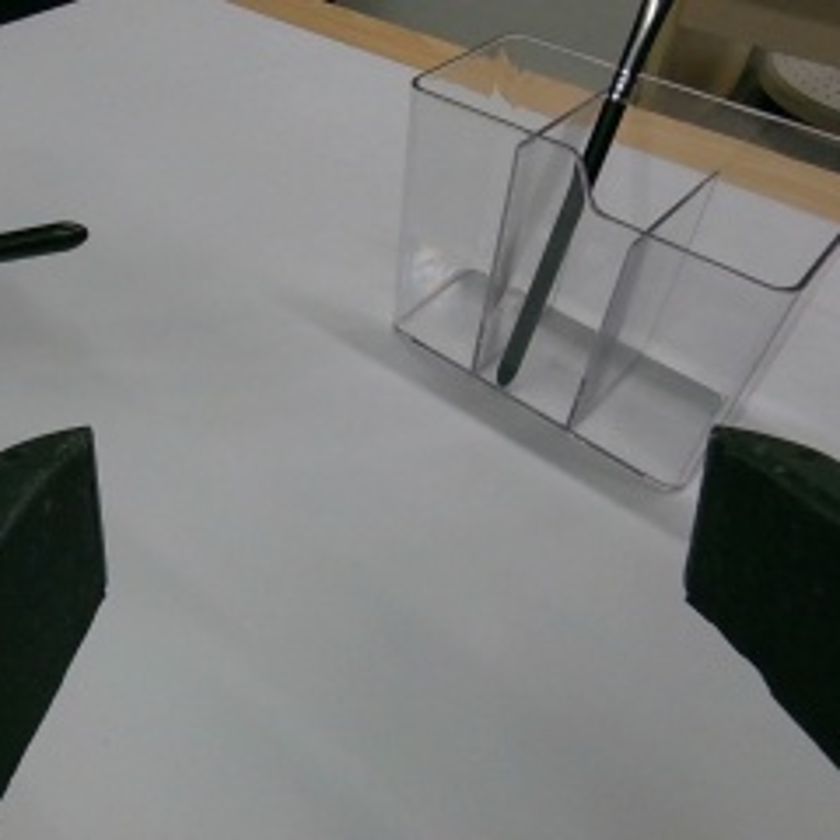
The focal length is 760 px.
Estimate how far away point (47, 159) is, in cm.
40.5
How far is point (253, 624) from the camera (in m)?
0.221
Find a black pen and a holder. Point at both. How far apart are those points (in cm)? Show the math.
Black pen: pixel (554, 250), depth ≈ 23.1 cm
Holder: pixel (729, 197), depth ≈ 24.5 cm
Gap across the image ≈ 6.4 cm
Depth gap = 24.5 - 23.1 = 1.4 cm
Total distance = sqrt(gap across the image^2 + depth gap^2) = sqrt(6.4^2 + 1.4^2) = 6.6 cm
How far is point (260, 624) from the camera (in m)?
0.221
